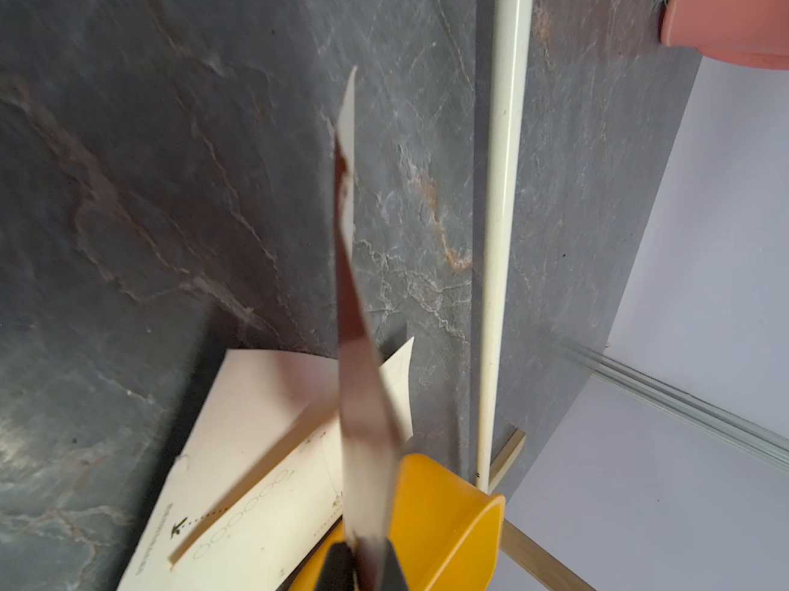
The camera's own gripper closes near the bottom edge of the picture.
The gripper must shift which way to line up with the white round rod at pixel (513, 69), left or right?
The answer is right.
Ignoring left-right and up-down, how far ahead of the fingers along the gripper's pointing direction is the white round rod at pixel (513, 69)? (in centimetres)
13.3 centimetres or so.
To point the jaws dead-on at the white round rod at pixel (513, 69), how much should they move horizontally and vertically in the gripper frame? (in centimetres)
The gripper should go 6.6 centimetres right and 10.3 centimetres up.
